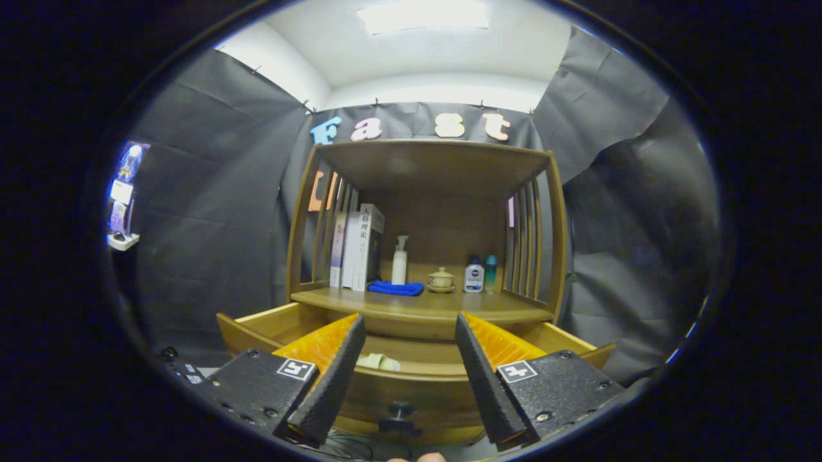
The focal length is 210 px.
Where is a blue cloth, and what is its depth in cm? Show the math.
Location: (381, 286)
Endpoints: (368, 287), (423, 289)
Size in pixels = √((423 − 368)² + (289 − 287)²) = 55 px
True size ≈ 15.0 cm
Distance = focal length × true size / size in pixels = 210 × 15.0 / 55 = 57.3 cm
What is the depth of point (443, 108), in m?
1.304
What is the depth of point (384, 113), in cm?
134.9
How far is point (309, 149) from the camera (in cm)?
129.1
